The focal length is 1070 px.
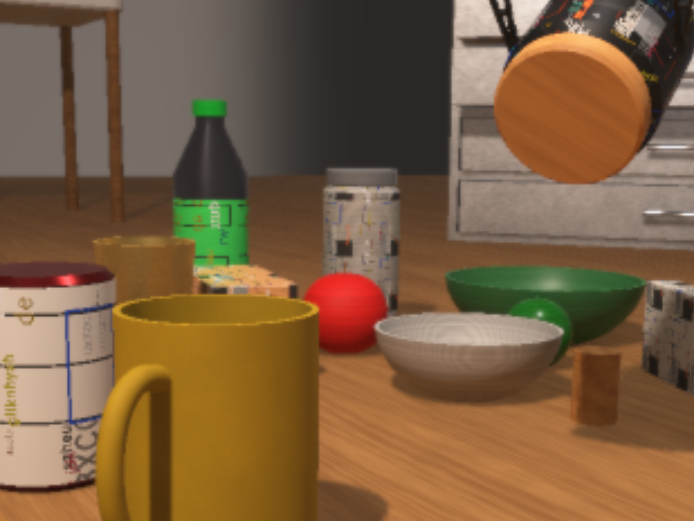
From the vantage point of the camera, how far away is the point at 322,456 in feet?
1.985

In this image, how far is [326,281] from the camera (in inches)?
34.87

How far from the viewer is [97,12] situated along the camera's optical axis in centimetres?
228.3

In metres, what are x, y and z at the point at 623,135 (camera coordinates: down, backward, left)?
(-0.054, -0.473, -0.121)

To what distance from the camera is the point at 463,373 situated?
2.311 feet

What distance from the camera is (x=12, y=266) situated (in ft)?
1.870

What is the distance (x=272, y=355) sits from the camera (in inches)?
15.95

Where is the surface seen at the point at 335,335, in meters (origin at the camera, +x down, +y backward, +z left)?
(0.062, -0.872, 0.009)

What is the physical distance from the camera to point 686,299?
0.775 m

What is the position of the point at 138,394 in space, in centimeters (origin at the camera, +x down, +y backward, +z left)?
(4.8, -38.1, 7.4)

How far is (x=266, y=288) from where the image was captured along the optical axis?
758 millimetres

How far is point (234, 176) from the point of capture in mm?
937
